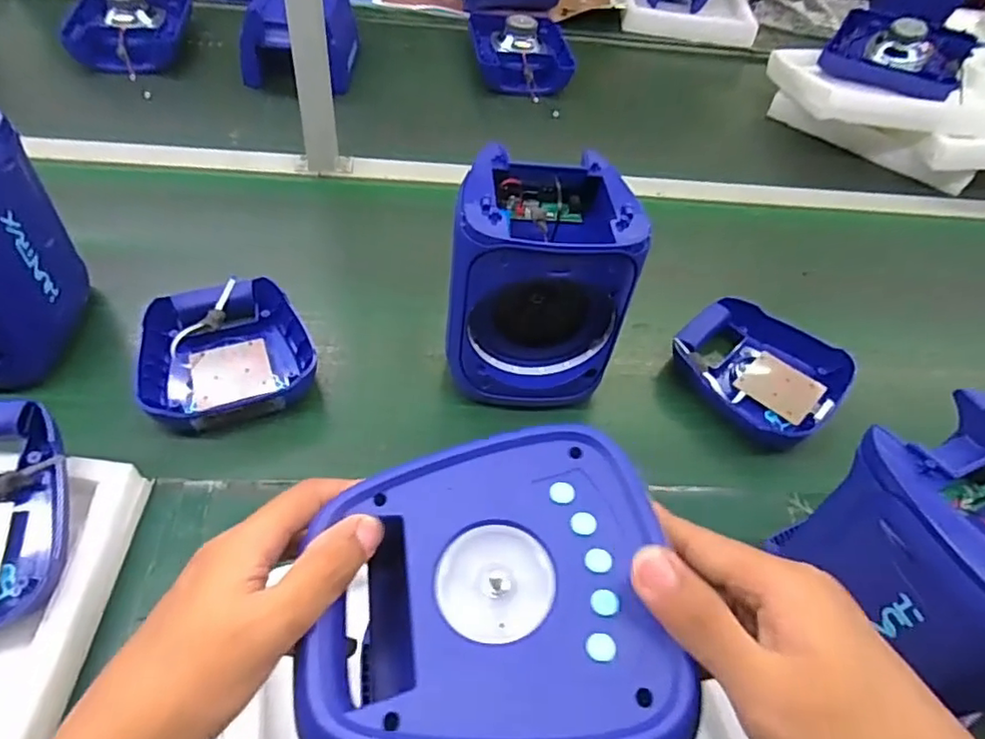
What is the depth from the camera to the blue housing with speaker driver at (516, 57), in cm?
115.5
